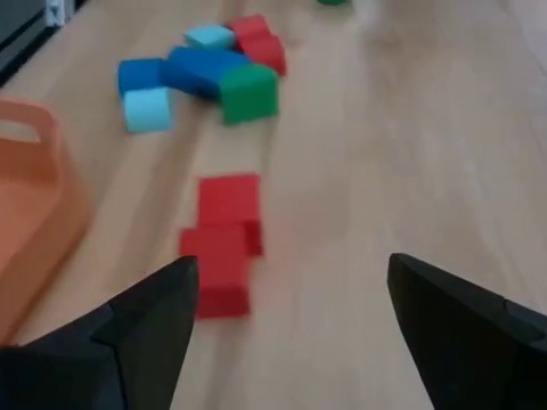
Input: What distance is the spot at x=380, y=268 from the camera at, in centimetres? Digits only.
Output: 17.6
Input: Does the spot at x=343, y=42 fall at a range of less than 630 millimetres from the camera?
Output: Yes.
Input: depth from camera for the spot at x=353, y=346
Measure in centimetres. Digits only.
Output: 15.3
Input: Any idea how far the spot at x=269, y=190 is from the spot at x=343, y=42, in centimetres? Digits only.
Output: 17.7
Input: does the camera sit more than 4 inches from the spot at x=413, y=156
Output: Yes.
